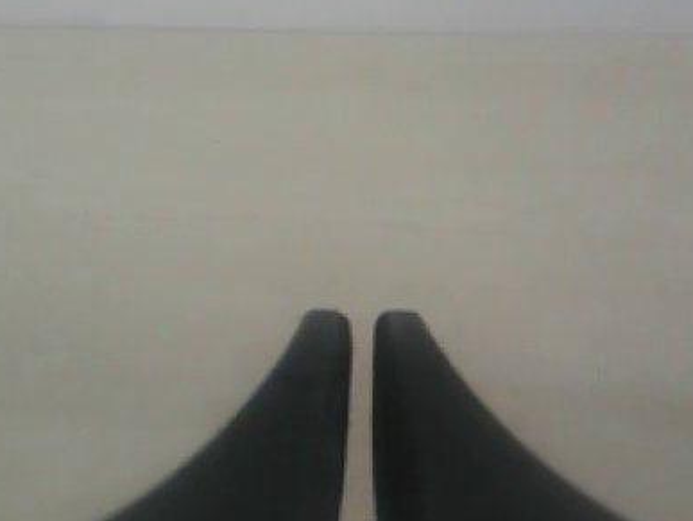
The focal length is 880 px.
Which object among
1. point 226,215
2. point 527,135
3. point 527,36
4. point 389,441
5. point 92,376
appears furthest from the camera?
point 527,36

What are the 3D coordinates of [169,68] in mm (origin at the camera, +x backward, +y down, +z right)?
(-653, -143, -133)

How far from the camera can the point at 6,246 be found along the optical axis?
482mm

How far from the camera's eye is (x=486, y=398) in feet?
1.228

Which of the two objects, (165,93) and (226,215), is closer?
(226,215)

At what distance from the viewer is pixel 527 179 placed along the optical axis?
50.7 centimetres

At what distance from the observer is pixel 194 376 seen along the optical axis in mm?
396

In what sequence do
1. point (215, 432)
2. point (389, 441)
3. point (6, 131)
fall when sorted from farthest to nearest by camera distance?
1. point (6, 131)
2. point (215, 432)
3. point (389, 441)

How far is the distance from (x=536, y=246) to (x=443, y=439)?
38.3 cm

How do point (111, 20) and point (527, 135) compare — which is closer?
point (527, 135)

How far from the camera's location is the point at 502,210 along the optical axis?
484mm

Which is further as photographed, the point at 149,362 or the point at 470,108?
the point at 470,108

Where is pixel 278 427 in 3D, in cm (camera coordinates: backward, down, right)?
(-8.6, 1.6, -0.6)

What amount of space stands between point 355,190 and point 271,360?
141 mm

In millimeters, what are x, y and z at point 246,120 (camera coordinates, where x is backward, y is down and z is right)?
(-583, -93, -67)

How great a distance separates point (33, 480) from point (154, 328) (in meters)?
0.089

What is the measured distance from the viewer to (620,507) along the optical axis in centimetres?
33.0

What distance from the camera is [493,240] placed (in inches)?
18.19

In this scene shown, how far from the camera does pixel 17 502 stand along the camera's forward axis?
35.1 centimetres

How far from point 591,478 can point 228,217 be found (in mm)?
243

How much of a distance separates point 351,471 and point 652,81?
55.0 centimetres

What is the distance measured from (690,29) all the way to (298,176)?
344 millimetres

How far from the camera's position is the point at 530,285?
1.416 feet
